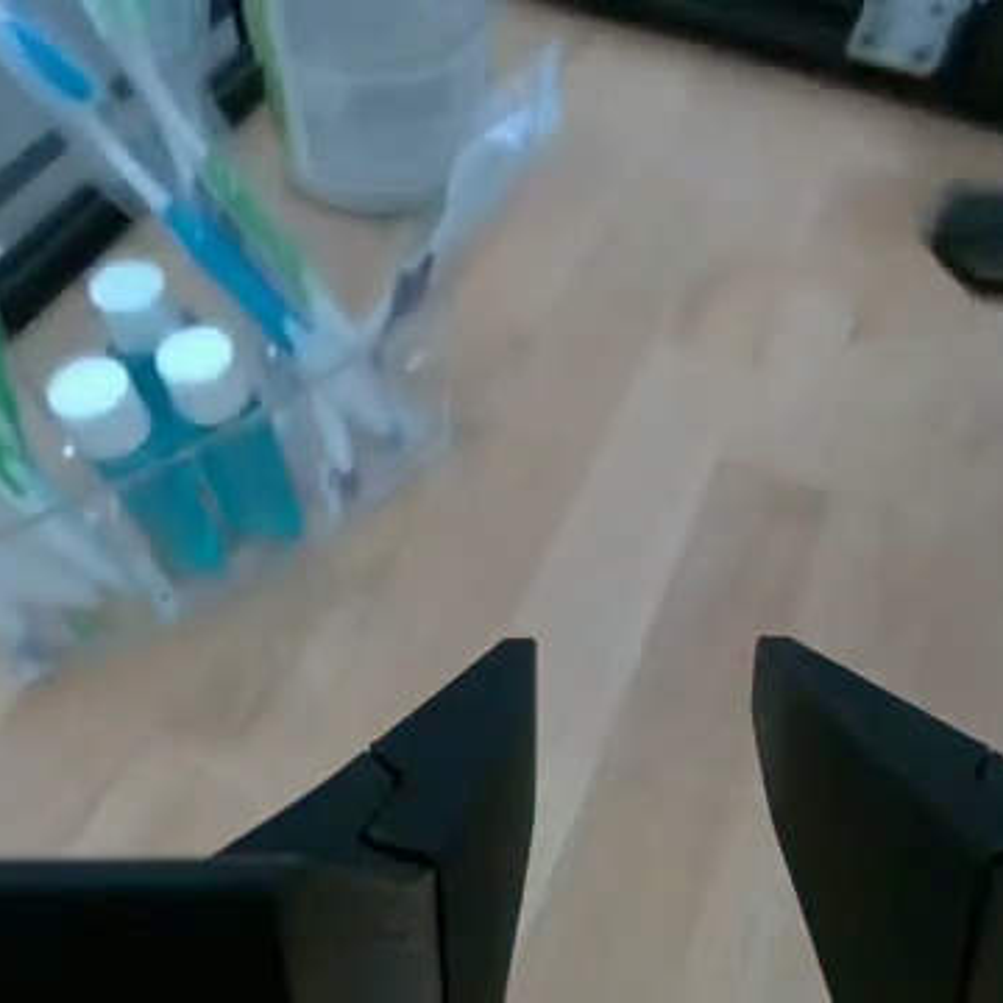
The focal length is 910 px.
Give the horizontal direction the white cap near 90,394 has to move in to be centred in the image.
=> right
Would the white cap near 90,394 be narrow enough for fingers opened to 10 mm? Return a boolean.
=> False
